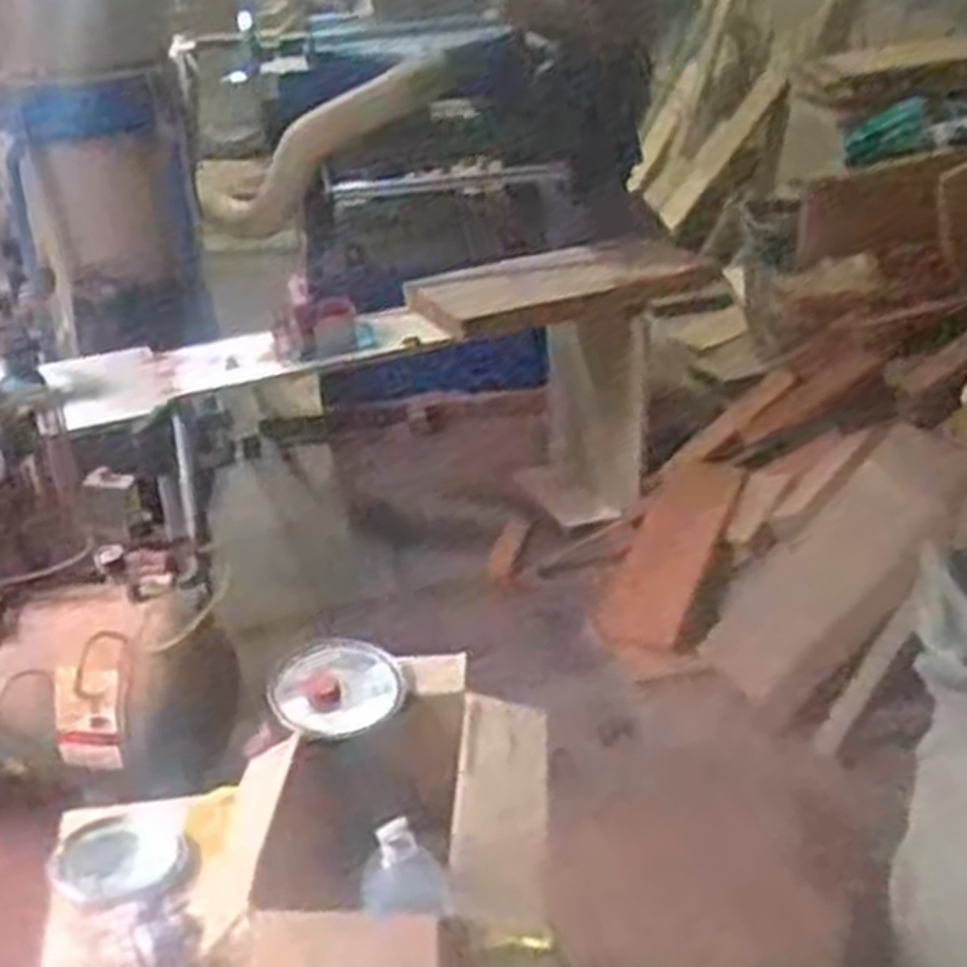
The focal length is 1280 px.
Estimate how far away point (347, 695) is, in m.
1.496
